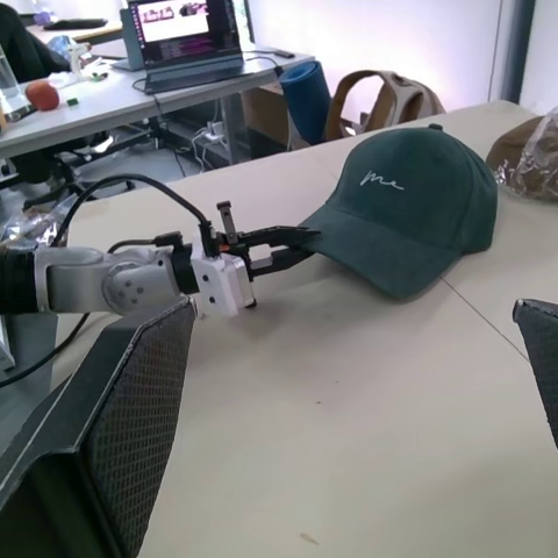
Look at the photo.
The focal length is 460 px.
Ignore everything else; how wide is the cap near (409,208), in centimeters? 16.8 cm
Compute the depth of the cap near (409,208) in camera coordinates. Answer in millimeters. 477 mm
